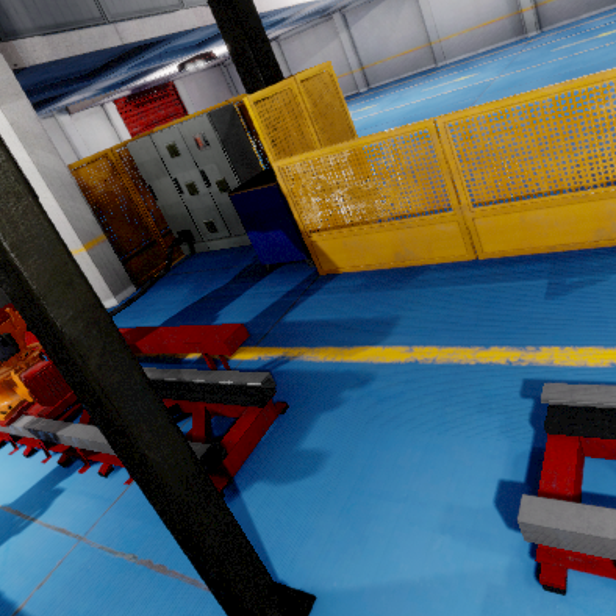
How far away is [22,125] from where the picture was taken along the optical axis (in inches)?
283

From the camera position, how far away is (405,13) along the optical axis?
20.2 m

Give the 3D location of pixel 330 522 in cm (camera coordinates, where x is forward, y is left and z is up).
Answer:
(310, -15, -120)

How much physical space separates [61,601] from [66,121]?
2051cm

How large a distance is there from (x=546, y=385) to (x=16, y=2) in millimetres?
9034

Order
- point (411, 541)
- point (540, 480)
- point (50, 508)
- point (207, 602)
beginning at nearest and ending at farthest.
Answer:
point (540, 480) → point (411, 541) → point (207, 602) → point (50, 508)

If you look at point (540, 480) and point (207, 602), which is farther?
point (207, 602)

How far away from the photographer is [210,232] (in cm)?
860

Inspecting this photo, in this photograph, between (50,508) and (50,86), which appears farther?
(50,86)

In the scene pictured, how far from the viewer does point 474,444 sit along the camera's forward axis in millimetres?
3099

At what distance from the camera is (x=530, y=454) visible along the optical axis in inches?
113

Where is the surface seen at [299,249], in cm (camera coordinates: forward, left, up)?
(630, 9, 78)

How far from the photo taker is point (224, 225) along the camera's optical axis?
8.38 meters

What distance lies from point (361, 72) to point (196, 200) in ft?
58.2

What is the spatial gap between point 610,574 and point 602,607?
13 centimetres

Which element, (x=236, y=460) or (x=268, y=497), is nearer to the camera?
(x=268, y=497)

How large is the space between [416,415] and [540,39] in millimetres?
18137

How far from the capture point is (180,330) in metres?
4.77

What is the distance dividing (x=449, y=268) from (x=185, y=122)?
483 cm

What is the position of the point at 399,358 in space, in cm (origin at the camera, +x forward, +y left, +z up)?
(410, -75, -38)

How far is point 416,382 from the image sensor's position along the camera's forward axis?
3783 mm

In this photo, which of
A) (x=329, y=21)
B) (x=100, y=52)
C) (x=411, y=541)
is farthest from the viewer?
(x=329, y=21)

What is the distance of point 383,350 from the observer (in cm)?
428
